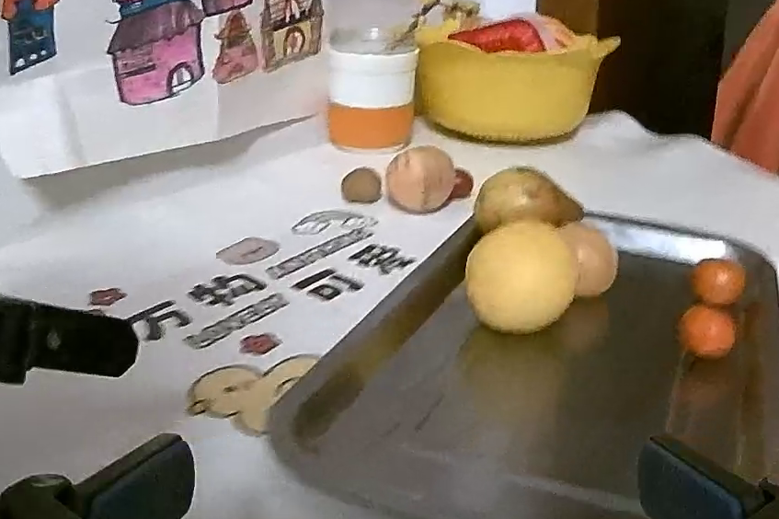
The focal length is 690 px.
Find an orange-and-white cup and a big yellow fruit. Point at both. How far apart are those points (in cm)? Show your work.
Orange-and-white cup: at (369, 115), depth ~ 60.3 cm
Big yellow fruit: at (522, 265), depth ~ 33.7 cm
Gap in the image plane ~ 16.6 cm
Depth gap = 60.3 - 33.7 = 26.6 cm
Distance = sqrt(gap in the image plane**2 + depth gap**2) = sqrt(16.6**2 + 26.6**2) = 31.4 cm
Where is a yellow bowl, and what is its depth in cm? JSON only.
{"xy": [476, 95], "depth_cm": 61.6}
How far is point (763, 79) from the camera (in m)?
0.82
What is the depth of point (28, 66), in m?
0.40
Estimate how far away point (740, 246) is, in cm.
42.1
